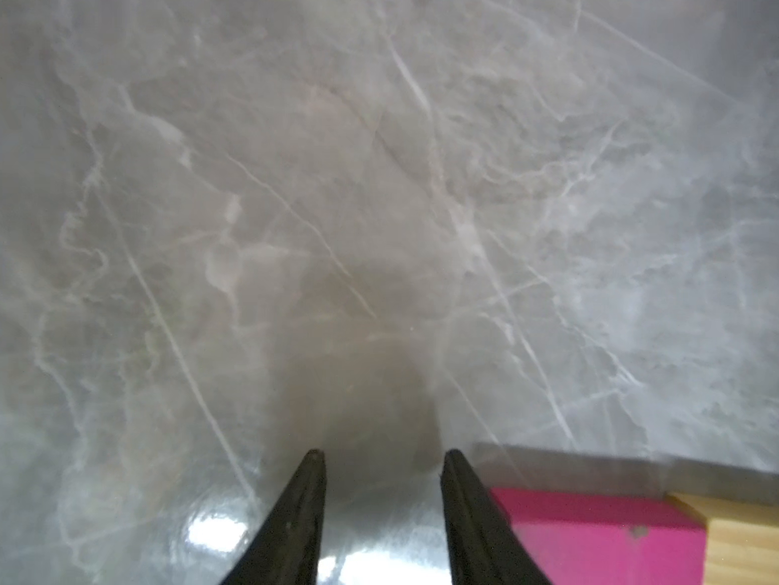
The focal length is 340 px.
**vertical offset of the plain wood block at (770, 544) from the tool axis in the end effector's frame?**
Down: 0.8 inches

**Figure out if the end effector must move up or down in its own image frame to point at the pink block at (593, 540).**
Down

**How far left/right must the TCP travel to sit in line with the pink block at (593, 540)?**
Right: 2.3 inches

**State the lateral offset of the plain wood block at (770, 544) with respect to the gripper tips.**
Right: 4.5 inches

